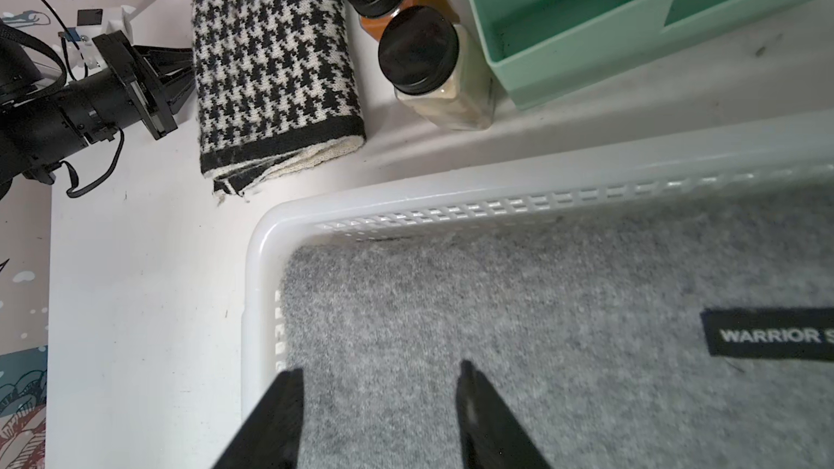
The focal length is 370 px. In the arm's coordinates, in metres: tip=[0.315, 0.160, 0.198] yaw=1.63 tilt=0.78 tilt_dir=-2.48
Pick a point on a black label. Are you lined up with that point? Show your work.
Black label: at (773, 334)
Where the gripper would land, going straight down: (475, 321)
Error right in the image ≈ 0.106 m
Error up in the image ≈ 0.007 m (as if seen from straight overhead; perspective puts the point's pixel below the landing spot)
Image right, in the arm's axes = (cos(yaw), sin(yaw)) = (cos(1.63), sin(1.63)) = (-0.059, 0.998)
Image up, in the arm's axes = (-sin(yaw), cos(yaw)) = (-0.998, -0.059)
Move = error right × image right + error up × image up = 0.106 × (-0.059, 0.998) + 0.007 × (-0.998, -0.059) = (-0.013, 0.105) m
Goal = tip + move = (0.315, 0.160) + (-0.013, 0.105) = (0.302, 0.265) m
Distance to move = √((-0.013)² + 0.105²) = 0.106 m
Lined up (within 0.02 m)? 0.106 ≥ 0.02, so no
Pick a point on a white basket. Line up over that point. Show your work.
White basket: at (634, 167)
Where the gripper would land, going straight down: (475, 321)
Error right in the image ≈ 0.068 m
Error up in the image ≈ 0.063 m
Image right, in the arm's axes = (cos(yaw), sin(yaw)) = (cos(1.63), sin(1.63)) = (-0.059, 0.998)
Image up, in the arm's axes = (-sin(yaw), cos(yaw)) = (-0.998, -0.059)
Move = error right × image right + error up × image up = 0.068 × (-0.059, 0.998) + 0.063 × (-0.998, -0.059) = (-0.067, 0.064) m
Goal = tip + move = (0.315, 0.160) + (-0.067, 0.064) = (0.248, 0.224) m
Distance to move = √((-0.067)² + 0.064²) = 0.093 m
Lined up to begin with (within 0.02 m)? 0.093 ≥ 0.02, so no
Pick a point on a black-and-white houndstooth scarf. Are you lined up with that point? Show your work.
Black-and-white houndstooth scarf: at (281, 120)
Where the gripper would land, going straight down: (475, 321)
Error right in the image ≈ -0.173 m
Error up in the image ≈ 0.131 m
Image right, in the arm's axes = (cos(yaw), sin(yaw)) = (cos(1.63), sin(1.63)) = (-0.059, 0.998)
Image up, in the arm's axes = (-sin(yaw), cos(yaw)) = (-0.998, -0.059)
Move = error right × image right + error up × image up = -0.173 × (-0.059, 0.998) + 0.131 × (-0.998, -0.059) = (-0.121, -0.180) m
Goal = tip + move = (0.315, 0.160) + (-0.121, -0.180) = (0.194, -0.020) m
Distance to move = √((-0.121)² + (-0.180)²) = 0.217 m
Lined up (within 0.02 m)? 0.217 ≥ 0.02, so no
